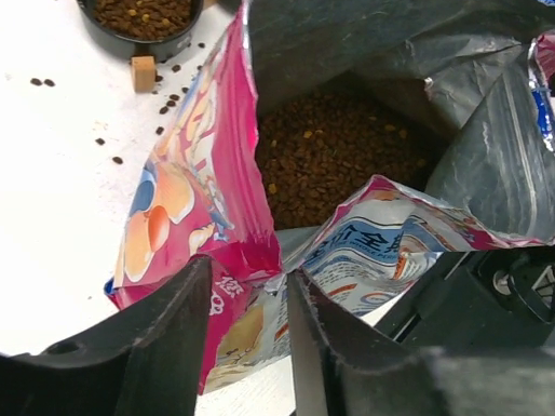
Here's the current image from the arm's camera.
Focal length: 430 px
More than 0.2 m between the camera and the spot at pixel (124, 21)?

Yes

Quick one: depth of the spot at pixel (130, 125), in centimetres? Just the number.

43.9

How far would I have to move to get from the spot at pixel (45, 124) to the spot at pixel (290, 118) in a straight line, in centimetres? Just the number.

24.9

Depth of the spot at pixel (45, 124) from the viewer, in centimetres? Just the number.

41.4

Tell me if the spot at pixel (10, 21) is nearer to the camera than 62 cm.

Yes

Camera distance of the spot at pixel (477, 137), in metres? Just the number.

0.229

